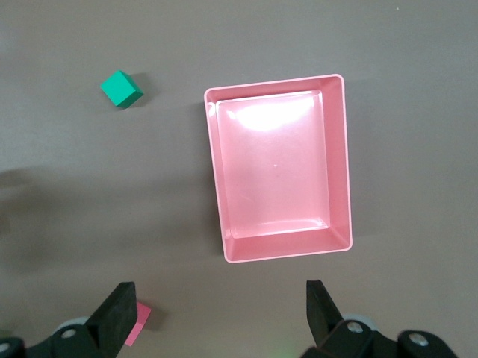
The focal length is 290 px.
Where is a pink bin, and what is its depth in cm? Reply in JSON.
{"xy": [278, 133], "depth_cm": 60.2}
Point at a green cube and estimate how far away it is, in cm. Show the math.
Position in the image: (120, 87)
Edges: (110, 98), (133, 80)
Apparent size = √((133 - 110)² + (98 - 80)²) = 29 px
Physical size ≈ 5.5 cm
Depth = focal length · physical size / apparent size = 290 · 5.5 / 29 = 55.0 cm
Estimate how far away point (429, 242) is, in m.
0.642
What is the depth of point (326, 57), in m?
0.577
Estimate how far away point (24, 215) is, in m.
0.631
